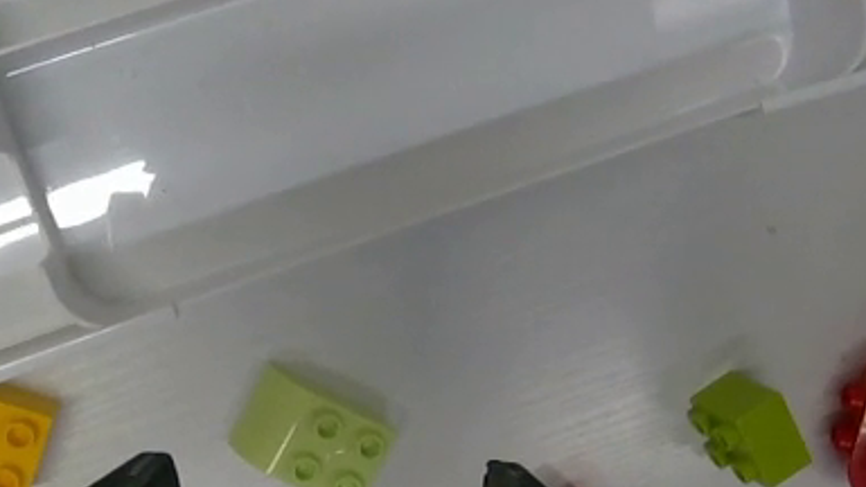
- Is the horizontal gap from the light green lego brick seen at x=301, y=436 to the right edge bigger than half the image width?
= yes
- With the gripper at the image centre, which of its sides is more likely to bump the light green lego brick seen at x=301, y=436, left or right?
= left
